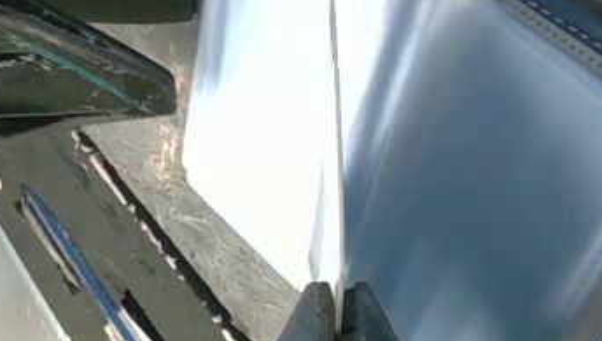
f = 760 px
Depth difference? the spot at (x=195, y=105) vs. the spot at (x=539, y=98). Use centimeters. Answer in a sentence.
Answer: The spot at (x=195, y=105) sits 8.8 centimetres further back.
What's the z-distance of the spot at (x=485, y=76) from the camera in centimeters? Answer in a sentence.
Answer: I'd say 13.9 centimetres.
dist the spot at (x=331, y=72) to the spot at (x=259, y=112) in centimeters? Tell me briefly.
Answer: Just about 3.0 centimetres.
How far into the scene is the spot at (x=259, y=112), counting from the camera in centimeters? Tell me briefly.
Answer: Around 19.5 centimetres.
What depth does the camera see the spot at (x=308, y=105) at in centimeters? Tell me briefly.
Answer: About 18.0 centimetres.
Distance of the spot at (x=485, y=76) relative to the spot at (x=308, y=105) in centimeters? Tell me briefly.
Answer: 5.2 centimetres or so.
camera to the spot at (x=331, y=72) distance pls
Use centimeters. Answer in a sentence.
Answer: It's about 17.1 centimetres away.
